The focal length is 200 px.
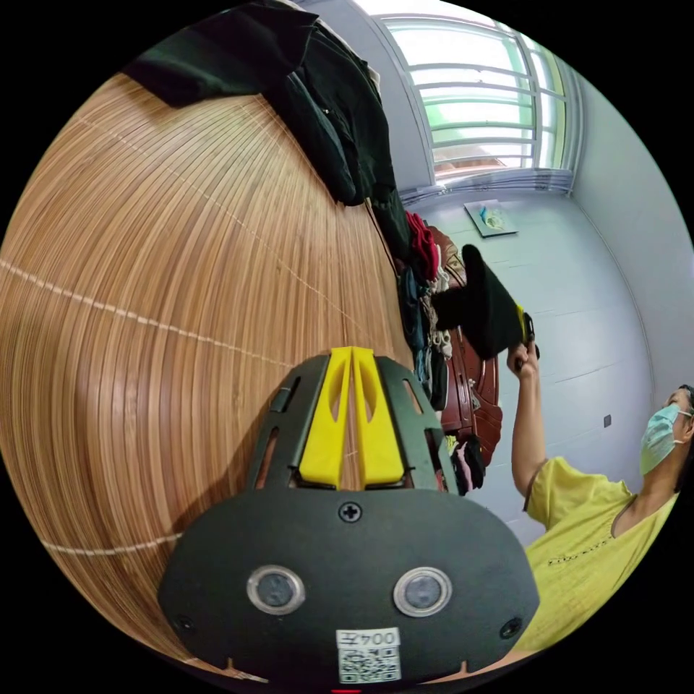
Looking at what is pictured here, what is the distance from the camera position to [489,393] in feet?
5.386

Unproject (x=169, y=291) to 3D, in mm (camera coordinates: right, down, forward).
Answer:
(-94, -32, 79)

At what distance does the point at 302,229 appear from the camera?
0.734 feet

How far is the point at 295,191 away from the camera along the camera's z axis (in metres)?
0.219

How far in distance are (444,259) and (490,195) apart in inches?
65.90

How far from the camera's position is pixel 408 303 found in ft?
3.222

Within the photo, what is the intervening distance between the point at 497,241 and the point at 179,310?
3.303m

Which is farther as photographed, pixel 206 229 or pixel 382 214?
pixel 382 214

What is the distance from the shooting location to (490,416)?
1.582 meters

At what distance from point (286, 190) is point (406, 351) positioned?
86.6 cm

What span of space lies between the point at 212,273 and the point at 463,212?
12.034 feet

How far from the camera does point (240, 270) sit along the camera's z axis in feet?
0.432

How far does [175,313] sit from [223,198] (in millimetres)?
106

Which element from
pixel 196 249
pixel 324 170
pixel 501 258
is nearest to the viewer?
pixel 196 249

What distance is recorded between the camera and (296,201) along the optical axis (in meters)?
0.217

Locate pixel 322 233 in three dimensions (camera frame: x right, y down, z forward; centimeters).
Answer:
(-4.0, -18.3, 28.0)

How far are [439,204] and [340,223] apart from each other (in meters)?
3.402

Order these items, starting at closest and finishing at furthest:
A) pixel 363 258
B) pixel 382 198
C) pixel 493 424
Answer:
pixel 363 258
pixel 382 198
pixel 493 424

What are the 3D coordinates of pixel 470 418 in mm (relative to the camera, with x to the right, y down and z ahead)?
(1093, 582, 1589)

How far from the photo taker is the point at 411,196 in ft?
8.217

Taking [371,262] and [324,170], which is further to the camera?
[371,262]

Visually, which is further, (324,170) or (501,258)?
(501,258)

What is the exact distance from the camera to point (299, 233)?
215 millimetres
